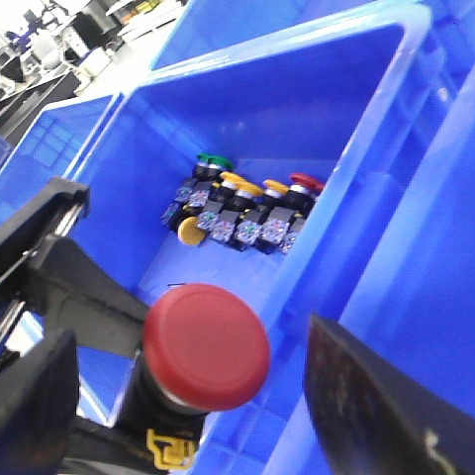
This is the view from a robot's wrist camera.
Prompt: How far is it, along the gripper's heading, from the fingertips to the red button seen at (x=207, y=346), in centimeters?
Response: 2.6cm

Prompt: I need to line up with the red button seen at (x=207, y=346). How far sideways, in centimeters?
Response: 0.5cm right

